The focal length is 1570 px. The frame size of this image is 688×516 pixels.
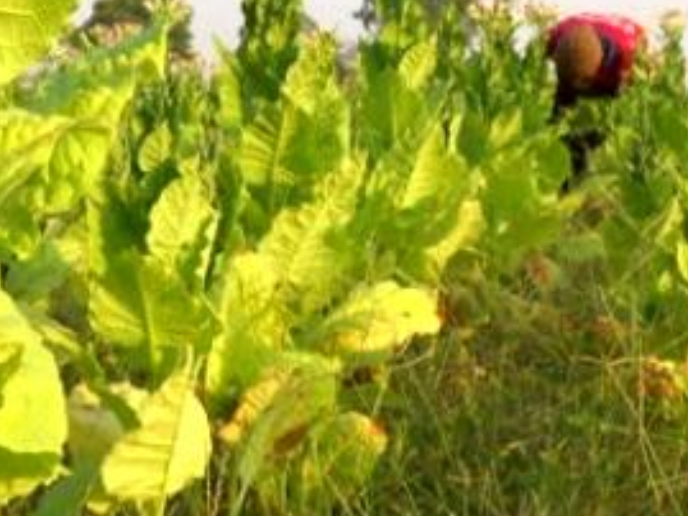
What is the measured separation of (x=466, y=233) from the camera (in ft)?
14.5

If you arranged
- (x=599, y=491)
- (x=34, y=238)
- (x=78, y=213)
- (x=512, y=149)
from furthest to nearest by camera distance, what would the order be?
1. (x=512, y=149)
2. (x=78, y=213)
3. (x=599, y=491)
4. (x=34, y=238)

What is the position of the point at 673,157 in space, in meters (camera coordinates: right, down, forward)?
(0.94, -0.29, 4.60)

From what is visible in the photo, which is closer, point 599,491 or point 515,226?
point 599,491

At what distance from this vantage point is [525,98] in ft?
21.4

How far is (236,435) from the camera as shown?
2.77 metres

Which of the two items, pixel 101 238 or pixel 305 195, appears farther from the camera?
pixel 305 195

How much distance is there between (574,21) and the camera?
7.84 metres

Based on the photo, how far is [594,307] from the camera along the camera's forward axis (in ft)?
14.4

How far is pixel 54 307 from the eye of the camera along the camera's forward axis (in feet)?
14.4

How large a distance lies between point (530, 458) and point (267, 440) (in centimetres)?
67

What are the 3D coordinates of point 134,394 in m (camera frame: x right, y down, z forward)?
(-0.35, 0.23, 2.64)

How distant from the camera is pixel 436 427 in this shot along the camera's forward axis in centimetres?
322

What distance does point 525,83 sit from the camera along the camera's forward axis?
7.11 m

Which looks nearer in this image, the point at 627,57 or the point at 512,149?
the point at 512,149

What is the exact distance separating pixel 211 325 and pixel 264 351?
21 centimetres

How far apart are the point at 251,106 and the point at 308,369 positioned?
1.72 metres

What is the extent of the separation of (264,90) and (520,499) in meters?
1.96

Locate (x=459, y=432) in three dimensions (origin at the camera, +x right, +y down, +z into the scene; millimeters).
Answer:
(230, 353, 3230)

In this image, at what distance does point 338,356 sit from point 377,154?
144 cm

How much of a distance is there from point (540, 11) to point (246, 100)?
3.49 meters

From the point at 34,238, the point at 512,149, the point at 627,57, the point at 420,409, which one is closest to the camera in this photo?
the point at 34,238

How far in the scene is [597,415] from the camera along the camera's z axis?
337 cm
